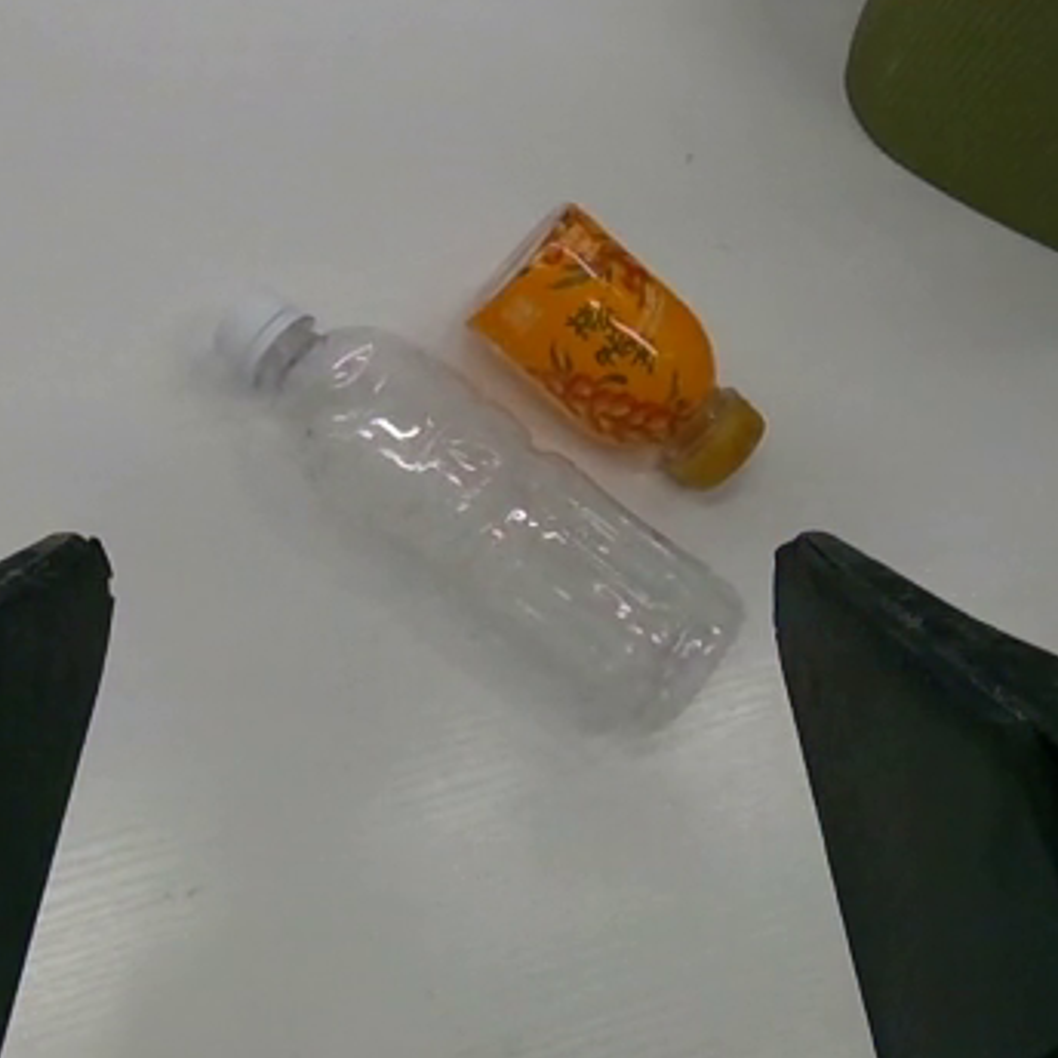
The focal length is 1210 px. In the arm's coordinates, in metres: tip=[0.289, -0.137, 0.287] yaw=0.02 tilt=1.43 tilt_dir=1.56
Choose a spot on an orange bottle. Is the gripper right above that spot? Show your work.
Orange bottle: pixel (601, 349)
Spot straight below the gripper: (275, 899)
Error right in the image: about 0.099 m
Error up in the image: about 0.183 m
Image right, in the arm's axes = (cos(yaw), sin(yaw)) = (cos(0.02), sin(0.02)) = (1.000, 0.020)
Image up, in the arm's axes = (-sin(yaw), cos(yaw)) = (-0.020, 1.000)
Move = error right * image right + error up * image up = 0.099 * (1.000, 0.020) + 0.183 * (-0.020, 1.000) = (0.095, 0.185) m
Target = tip + move = (0.289, -0.137) + (0.095, 0.185) = (0.384, 0.048) m
Distance to move = sqrt(0.095^2 + 0.185^2) = 0.208 m
Lined up (within 0.02 m)? 0.208 >= 0.02, so no
